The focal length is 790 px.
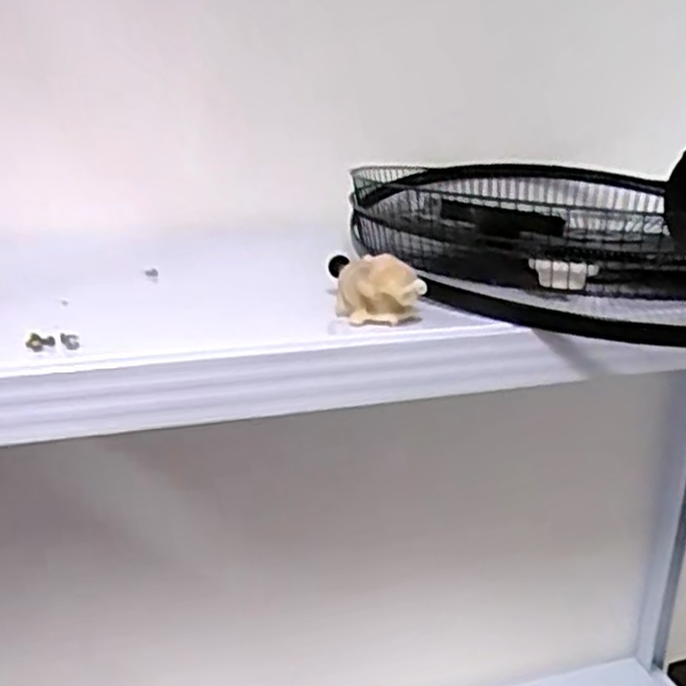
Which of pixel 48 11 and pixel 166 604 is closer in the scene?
pixel 48 11

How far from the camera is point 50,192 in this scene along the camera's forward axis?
1.34 metres

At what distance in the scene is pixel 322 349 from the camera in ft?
1.89

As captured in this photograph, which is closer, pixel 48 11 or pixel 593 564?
pixel 48 11

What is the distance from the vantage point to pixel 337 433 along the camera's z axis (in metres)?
1.04

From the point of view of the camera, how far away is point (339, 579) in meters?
1.18

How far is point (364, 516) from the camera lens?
1.15m

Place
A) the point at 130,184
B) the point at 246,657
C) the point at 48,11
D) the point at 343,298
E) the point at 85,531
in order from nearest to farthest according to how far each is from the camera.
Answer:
the point at 343,298
the point at 48,11
the point at 85,531
the point at 246,657
the point at 130,184

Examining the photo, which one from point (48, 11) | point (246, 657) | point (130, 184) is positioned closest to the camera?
point (48, 11)

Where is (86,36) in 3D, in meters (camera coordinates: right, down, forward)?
(-0.291, -0.349, 0.945)

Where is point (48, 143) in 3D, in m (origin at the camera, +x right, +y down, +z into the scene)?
(-0.433, -0.293, 1.217)

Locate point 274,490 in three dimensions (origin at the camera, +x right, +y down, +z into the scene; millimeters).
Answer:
(-93, 203, 1080)

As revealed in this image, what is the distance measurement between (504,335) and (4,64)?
2.634 ft

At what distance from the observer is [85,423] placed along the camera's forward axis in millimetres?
544

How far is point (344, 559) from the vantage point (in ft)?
3.82

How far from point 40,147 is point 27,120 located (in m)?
0.05

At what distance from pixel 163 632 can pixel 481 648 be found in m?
0.52

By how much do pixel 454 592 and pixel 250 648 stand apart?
0.33 meters

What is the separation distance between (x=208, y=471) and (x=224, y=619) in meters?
0.26

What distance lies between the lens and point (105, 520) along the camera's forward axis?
102.6cm

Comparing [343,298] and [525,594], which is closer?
[343,298]

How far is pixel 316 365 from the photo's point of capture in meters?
0.57

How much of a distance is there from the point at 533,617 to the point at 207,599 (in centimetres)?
54.5
